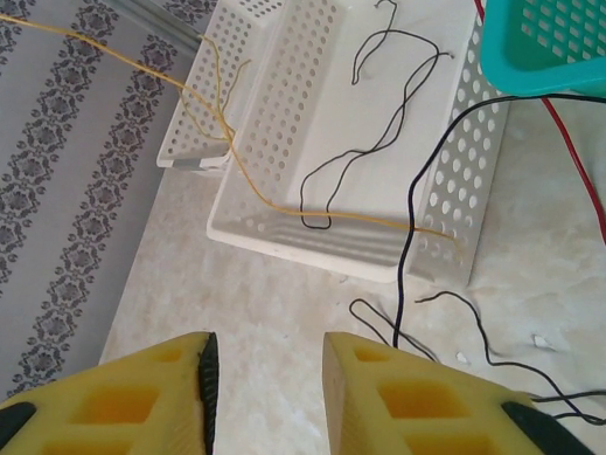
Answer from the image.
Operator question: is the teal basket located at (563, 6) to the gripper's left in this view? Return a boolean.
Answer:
False
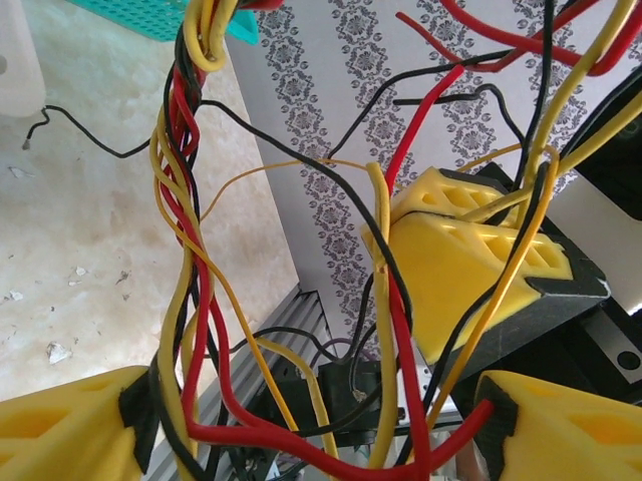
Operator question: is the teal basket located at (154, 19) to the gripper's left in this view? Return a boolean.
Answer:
True
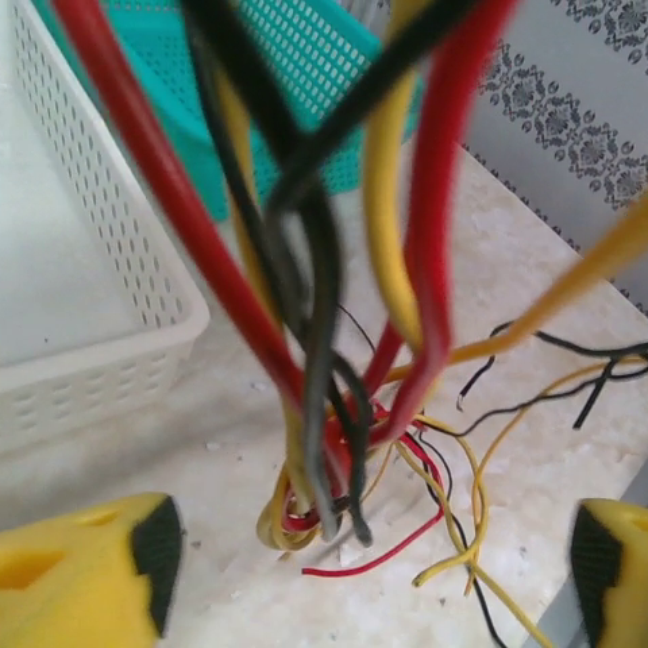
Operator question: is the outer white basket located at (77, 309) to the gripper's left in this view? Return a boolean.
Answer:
True
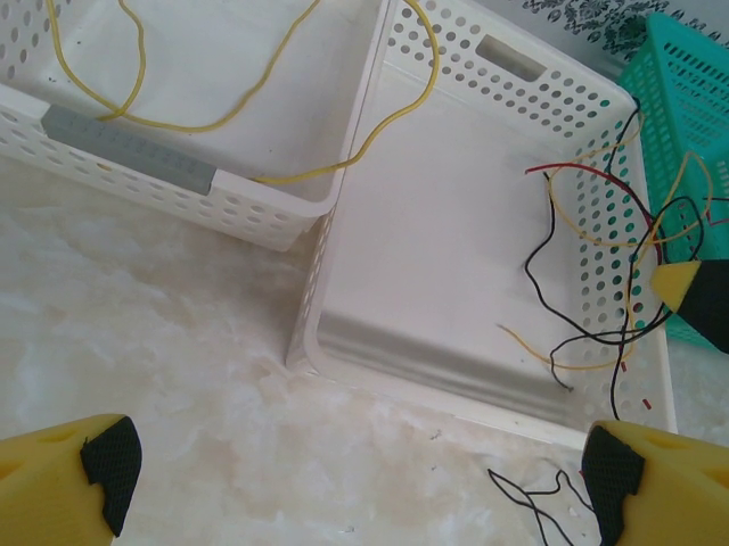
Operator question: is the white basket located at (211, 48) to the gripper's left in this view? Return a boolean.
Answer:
True
